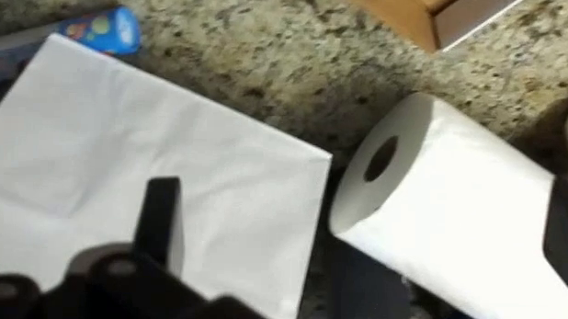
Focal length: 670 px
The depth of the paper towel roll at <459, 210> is 497 millimetres.
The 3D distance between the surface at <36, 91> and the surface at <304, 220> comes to 207 millimetres.
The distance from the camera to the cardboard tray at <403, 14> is 471 millimetres.
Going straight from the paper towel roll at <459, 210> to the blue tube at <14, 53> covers 357 millimetres.
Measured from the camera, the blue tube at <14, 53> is 511 millimetres away.
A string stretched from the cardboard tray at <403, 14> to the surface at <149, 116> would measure 193 millimetres.
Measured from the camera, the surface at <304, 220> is 480 millimetres away.
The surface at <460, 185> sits 494 millimetres from the camera.
